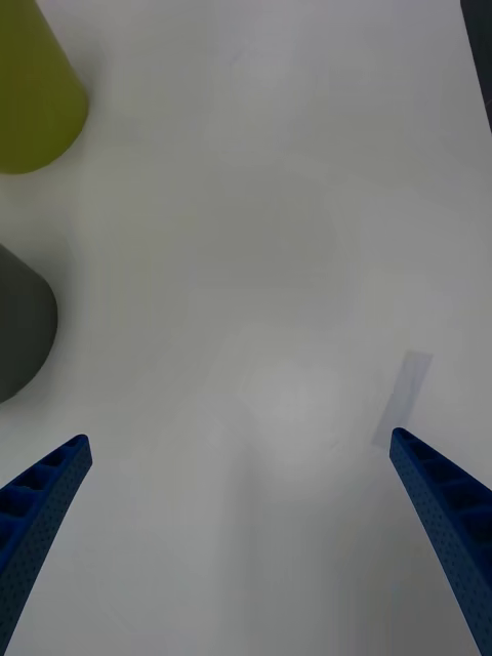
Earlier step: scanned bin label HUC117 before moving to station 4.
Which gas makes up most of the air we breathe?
Nitrogen
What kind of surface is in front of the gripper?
A smooth, plain whitish surface
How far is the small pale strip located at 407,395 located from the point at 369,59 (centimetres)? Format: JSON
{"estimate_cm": 36.4}
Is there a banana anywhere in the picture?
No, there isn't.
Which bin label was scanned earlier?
HUC117
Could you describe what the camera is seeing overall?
The camera looks down at a mostly bare, pale surface with two blue gripper fingers reaching in from the lower corners. At the left edge, a yellow-green rounded object and a dark grey one are partly in view. A faint pale strip lies near the right-hand finger.
